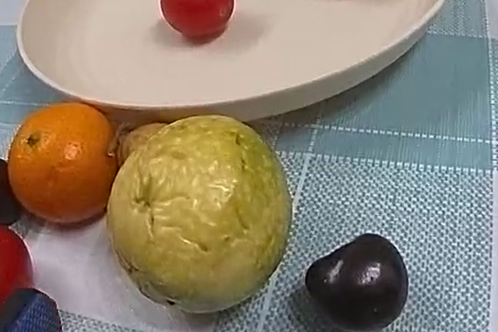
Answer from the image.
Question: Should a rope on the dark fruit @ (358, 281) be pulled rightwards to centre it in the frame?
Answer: no

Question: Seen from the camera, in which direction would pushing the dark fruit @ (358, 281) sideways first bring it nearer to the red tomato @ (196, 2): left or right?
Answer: left

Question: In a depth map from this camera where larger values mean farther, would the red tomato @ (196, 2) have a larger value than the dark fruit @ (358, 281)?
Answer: yes

